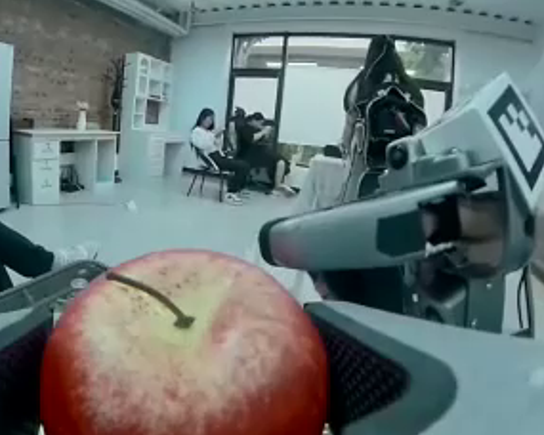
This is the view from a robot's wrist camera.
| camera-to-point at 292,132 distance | 4.72 m. |
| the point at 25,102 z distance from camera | 2.11 m. |
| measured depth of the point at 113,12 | 2.88 m. |
